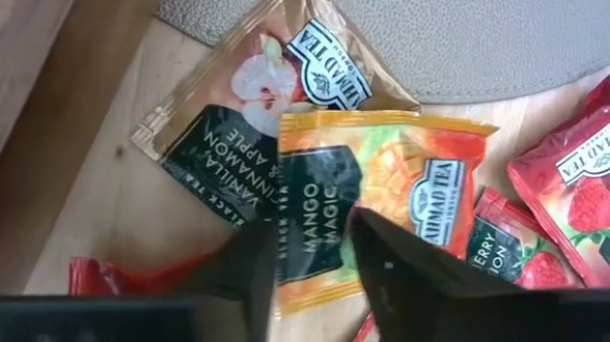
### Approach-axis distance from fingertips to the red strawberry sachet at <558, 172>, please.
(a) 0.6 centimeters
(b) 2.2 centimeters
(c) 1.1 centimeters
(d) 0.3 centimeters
b

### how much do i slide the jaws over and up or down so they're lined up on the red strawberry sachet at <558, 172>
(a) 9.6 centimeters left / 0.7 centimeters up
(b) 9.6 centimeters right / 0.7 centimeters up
b

